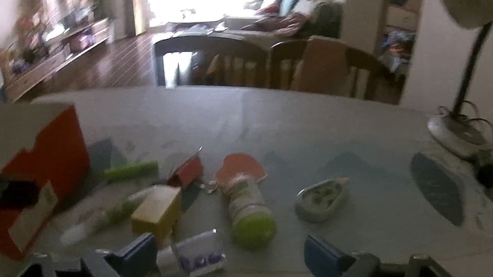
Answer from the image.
1. Looking at the green-lidded jar at (254,227), how wide is it?
The real width of the green-lidded jar at (254,227) is roughly 4.3 cm.
2. How long would the green-lidded jar at (254,227) be if I held it up to a ruler?
The actual length of the green-lidded jar at (254,227) is close to 9.3 cm.
